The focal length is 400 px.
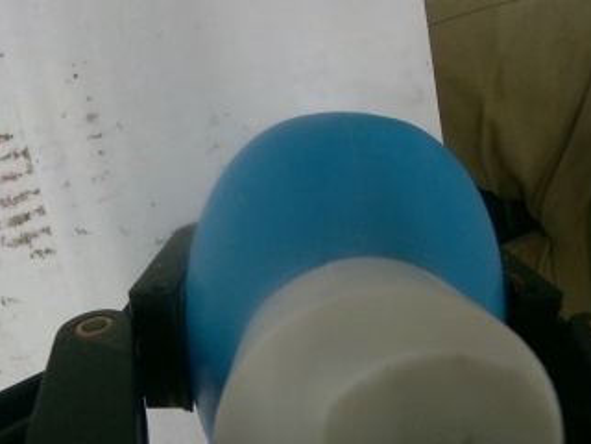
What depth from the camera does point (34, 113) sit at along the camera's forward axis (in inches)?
8.40

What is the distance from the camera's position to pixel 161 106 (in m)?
0.21

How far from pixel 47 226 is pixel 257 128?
13.1 cm

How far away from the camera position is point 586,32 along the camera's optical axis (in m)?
0.30

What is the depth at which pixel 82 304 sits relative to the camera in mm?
229

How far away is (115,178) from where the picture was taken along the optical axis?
0.719 ft

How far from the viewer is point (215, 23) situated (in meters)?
0.21

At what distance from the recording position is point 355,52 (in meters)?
0.21

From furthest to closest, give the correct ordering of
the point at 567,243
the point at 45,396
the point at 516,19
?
1. the point at 567,243
2. the point at 516,19
3. the point at 45,396

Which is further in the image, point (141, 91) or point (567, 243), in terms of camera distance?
point (567, 243)

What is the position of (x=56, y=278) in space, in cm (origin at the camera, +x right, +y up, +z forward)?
(-13.8, -3.2, 22.7)

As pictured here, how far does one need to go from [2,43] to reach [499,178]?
38.2 centimetres

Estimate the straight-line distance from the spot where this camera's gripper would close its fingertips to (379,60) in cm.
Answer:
14.3

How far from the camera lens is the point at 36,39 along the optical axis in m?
0.21

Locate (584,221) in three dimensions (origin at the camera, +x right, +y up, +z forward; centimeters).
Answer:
(23.9, 0.1, 33.5)

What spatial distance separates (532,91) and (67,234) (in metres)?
0.35

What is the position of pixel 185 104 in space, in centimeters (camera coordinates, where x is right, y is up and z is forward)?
(-5.9, 6.3, 21.4)

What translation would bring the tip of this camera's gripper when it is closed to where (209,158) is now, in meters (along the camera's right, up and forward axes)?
(-0.054, 0.043, 0.105)

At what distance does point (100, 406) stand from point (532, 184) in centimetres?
38.1

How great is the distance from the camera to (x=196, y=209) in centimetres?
22.3

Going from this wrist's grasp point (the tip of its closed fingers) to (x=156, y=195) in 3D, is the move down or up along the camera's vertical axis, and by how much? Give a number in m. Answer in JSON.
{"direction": "up", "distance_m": 0.022}

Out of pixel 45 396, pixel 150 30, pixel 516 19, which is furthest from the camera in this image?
pixel 516 19

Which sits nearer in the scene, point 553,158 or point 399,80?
point 399,80

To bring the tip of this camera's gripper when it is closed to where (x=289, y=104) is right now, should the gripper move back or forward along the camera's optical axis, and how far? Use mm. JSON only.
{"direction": "forward", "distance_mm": 102}

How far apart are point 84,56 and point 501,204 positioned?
41.1cm

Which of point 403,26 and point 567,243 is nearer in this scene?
point 403,26
